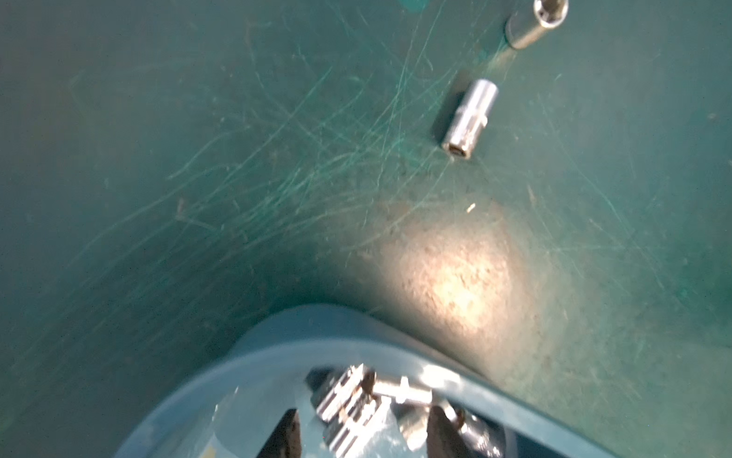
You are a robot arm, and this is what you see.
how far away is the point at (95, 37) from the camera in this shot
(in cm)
10.2 cm
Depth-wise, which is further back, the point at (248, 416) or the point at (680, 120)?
The point at (680, 120)
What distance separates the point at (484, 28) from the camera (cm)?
12.3 cm
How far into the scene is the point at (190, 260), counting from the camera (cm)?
11.7 cm
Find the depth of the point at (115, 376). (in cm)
11.8 cm
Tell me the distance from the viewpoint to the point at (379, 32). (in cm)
11.7 cm
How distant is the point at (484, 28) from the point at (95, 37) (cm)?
13.9 cm
